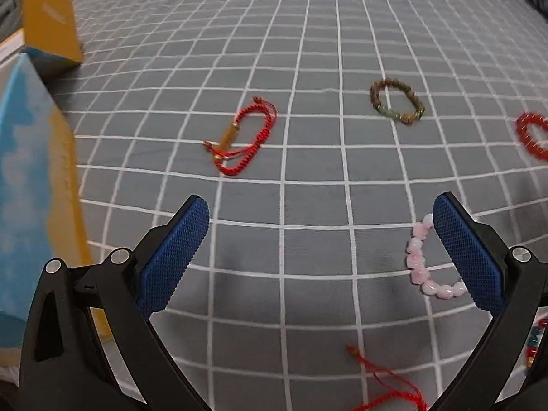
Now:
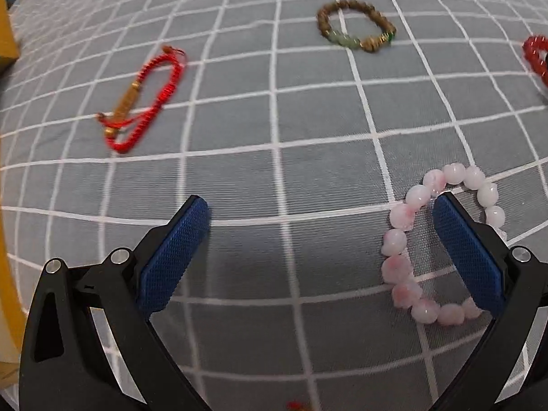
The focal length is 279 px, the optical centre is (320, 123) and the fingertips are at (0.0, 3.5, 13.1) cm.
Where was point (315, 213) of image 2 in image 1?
[370, 225]
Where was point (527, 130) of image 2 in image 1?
[505, 186]
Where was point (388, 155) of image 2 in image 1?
[414, 195]
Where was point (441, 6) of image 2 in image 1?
[459, 87]
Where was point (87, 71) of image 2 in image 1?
[178, 100]
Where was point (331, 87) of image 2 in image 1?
[380, 147]
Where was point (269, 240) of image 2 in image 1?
[342, 240]
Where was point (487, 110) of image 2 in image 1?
[480, 170]
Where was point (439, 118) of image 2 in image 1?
[447, 174]
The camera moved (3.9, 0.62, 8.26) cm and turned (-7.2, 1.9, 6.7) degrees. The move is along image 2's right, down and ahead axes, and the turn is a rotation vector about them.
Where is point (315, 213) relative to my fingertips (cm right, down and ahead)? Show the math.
In image 1: (370, 225)
Lens distortion: too large to triangulate
Estimated depth ≈ 11.8 cm
Right of the camera = (x − centre x) × depth / focal length = (315 − 320) × 11.8 / 279 = -0.2 cm
Down from the camera = (y − centre y) × depth / focal length = (213 − 123) × 11.8 / 279 = 3.8 cm
Offset = (right, down, depth) − fingertips = (-0.2, 3.8, 11.8) − (0.0, 3.5, 13.1) = (-0.2, 0.3, -1.3) cm
Is that point where the fingertips would close? yes
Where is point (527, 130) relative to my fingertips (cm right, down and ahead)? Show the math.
In image 1: (505, 186)
Lens distortion: too large to triangulate
Estimated depth ≈ 14.4 cm
Right of the camera ≈ 13.4 cm
Down from the camera ≈ 0.5 cm
Offset = (right, down, depth) − fingertips = (13.4, 0.5, 14.4) − (0.0, 3.5, 13.1) = (13.4, -3.0, 1.3) cm
Is that point where the fingertips would close? no
